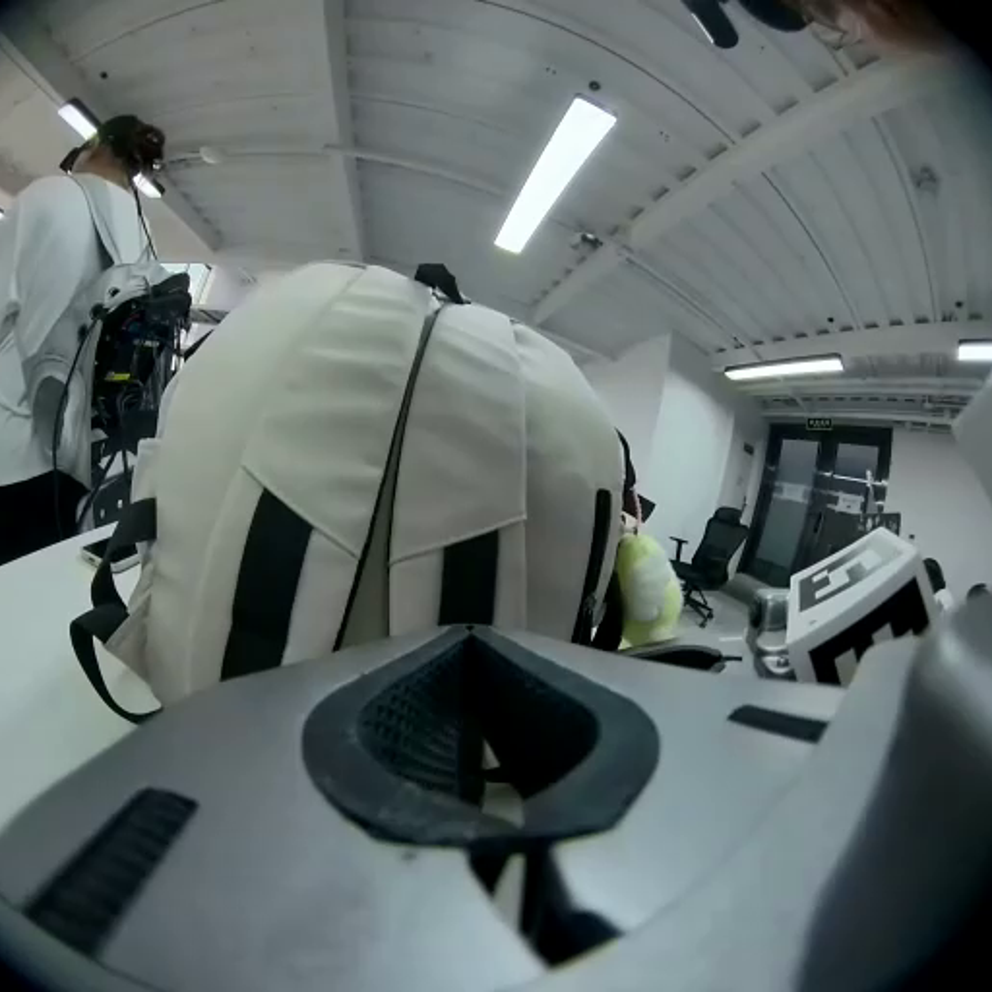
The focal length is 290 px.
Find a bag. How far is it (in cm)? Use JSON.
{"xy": [374, 460], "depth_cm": 13.1}
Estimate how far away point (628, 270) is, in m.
2.002
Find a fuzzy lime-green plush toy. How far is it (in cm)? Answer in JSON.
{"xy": [650, 588], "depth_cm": 18.5}
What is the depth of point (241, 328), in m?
0.146
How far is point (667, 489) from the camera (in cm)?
291.0
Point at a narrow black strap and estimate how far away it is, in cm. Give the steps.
Location: (469, 562)
Edges: (443, 576), (497, 580)
Size in pixels = sqrt((497 - 443)^2 + (580 - 576)^2) = 54 px
Actual size: about 2.5 cm
Depth = focal length * actual size / size in pixels = 290 * 2.5 / 54 = 13.4 cm
